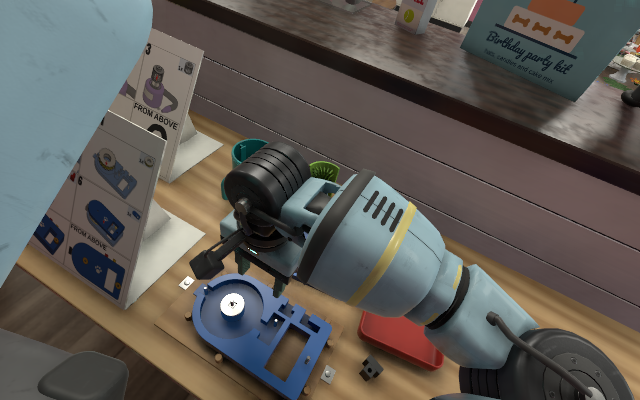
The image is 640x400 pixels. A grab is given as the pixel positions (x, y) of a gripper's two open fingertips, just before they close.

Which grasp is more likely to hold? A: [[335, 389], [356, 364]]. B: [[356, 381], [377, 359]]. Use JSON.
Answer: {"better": "B", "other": "slips"}

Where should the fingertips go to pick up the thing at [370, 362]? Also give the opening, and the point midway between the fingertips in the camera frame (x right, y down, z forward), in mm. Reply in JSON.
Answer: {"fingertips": [[357, 356], [378, 385]], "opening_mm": 52, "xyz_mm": [80, 285, 507]}

